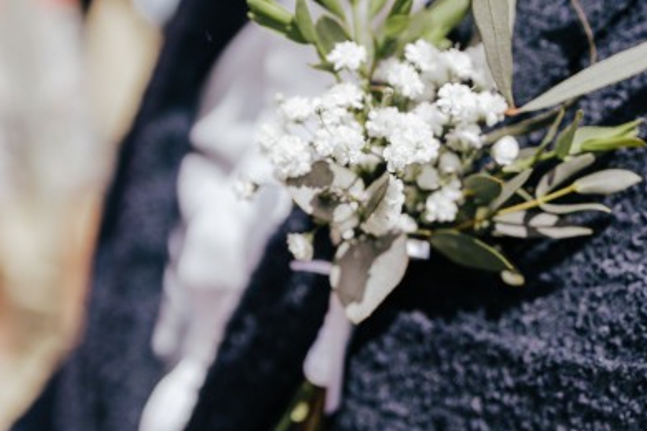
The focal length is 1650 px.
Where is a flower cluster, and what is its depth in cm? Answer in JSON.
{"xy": [385, 141], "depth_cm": 43.1}
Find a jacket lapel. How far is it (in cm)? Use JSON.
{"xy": [155, 178], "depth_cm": 61.1}
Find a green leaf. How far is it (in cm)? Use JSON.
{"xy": [642, 50], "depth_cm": 42.5}
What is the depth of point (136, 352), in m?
0.600
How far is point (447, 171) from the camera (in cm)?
44.0
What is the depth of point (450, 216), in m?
0.439
